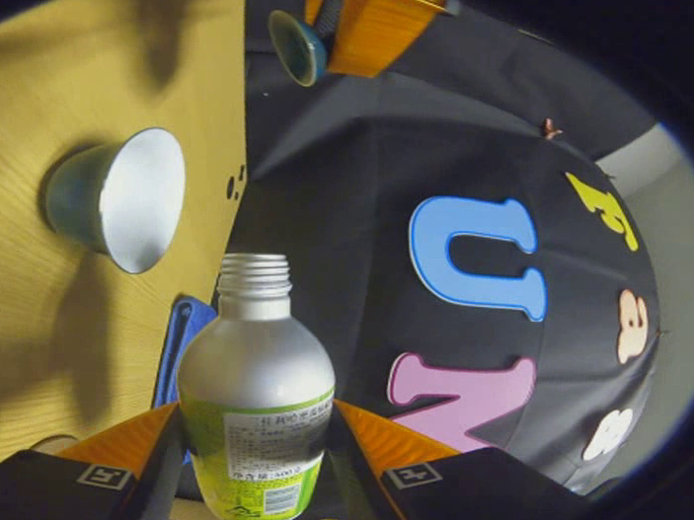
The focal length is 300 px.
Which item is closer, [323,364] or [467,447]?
[323,364]

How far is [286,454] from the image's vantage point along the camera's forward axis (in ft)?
0.30

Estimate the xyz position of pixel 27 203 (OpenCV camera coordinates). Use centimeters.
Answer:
(-13.6, -4.1, 7.1)

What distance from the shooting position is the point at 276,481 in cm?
8.9

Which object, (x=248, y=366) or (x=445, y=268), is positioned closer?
(x=248, y=366)

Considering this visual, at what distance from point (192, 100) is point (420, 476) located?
1.256 ft

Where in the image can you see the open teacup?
[120, 198]

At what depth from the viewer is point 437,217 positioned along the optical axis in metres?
0.63

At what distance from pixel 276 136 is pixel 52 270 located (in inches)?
25.82

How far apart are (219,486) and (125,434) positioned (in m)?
0.05

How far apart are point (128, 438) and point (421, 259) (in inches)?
22.33

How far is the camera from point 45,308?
3.64 inches

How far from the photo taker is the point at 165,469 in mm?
65

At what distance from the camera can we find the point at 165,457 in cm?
6.9

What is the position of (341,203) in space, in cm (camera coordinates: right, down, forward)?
(-0.7, -13.7, 63.7)

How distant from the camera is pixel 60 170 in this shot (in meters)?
0.08

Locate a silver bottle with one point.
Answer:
[256,391]

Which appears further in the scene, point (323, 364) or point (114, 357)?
point (114, 357)

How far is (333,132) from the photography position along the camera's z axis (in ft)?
2.12
